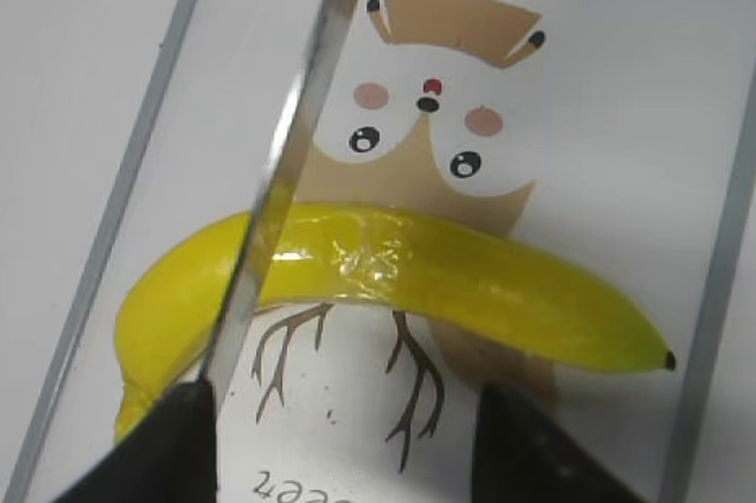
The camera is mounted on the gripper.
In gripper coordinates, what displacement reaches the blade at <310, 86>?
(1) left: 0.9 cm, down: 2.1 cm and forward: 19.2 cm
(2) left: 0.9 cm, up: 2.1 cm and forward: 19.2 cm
2
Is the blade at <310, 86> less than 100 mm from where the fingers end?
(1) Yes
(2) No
2
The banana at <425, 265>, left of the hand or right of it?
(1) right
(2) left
1
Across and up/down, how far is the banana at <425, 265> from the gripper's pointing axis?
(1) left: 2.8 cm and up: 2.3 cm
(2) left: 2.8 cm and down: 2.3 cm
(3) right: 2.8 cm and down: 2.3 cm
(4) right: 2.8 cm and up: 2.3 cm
3
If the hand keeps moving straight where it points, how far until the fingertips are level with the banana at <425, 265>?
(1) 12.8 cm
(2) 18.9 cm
1
